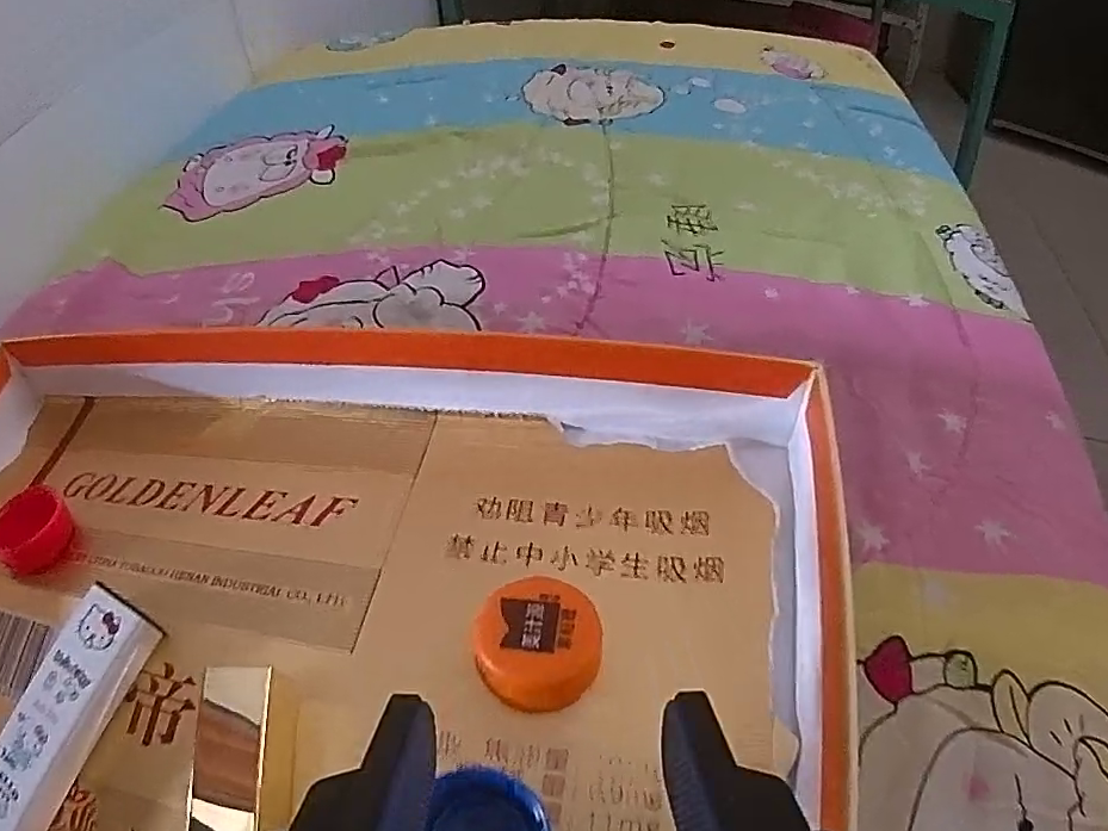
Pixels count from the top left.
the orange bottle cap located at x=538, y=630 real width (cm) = 3
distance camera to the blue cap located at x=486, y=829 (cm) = 14
